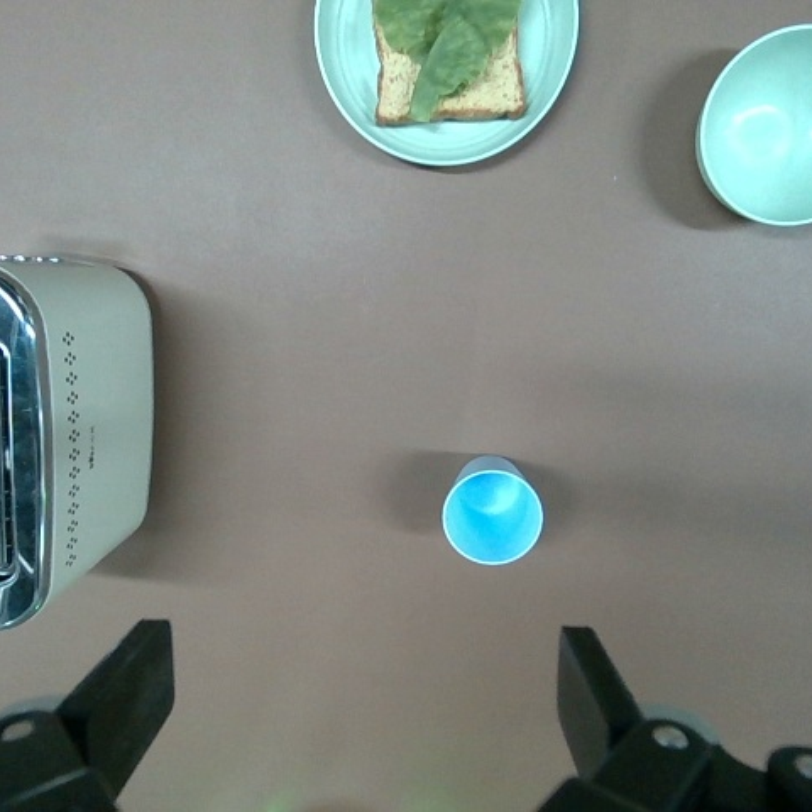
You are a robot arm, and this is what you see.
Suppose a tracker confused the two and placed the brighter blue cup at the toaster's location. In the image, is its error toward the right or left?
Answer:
left
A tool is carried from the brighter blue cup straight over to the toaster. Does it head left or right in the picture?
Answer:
left
